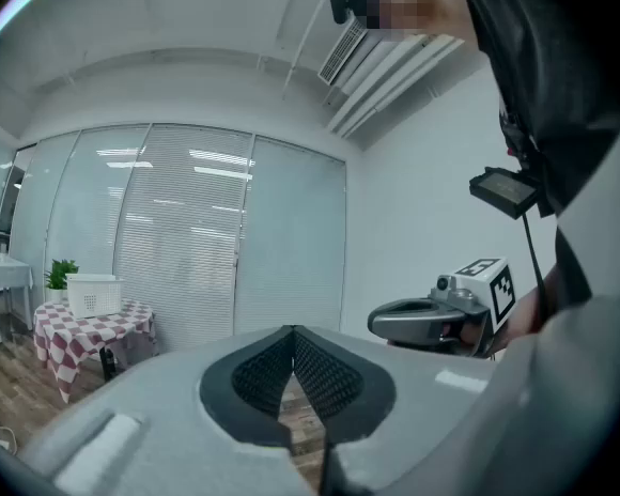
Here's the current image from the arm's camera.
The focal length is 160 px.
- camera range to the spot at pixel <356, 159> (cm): 197
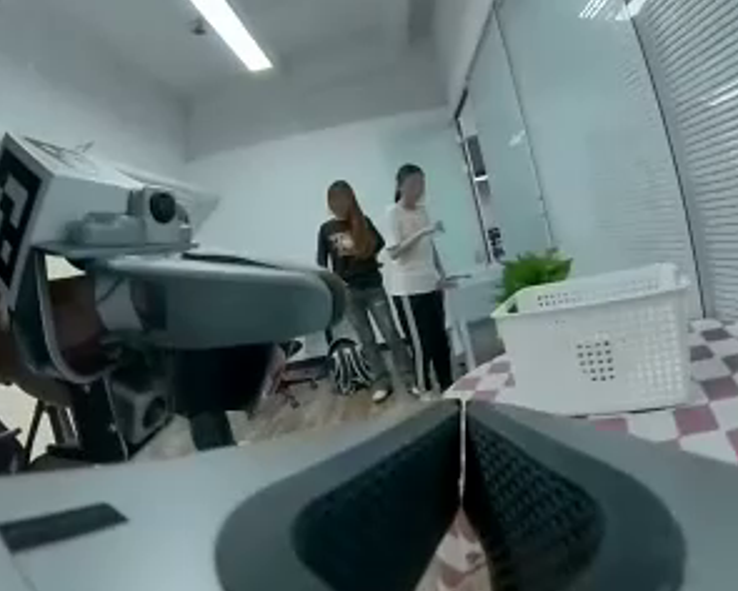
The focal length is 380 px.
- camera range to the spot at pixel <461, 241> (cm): 396
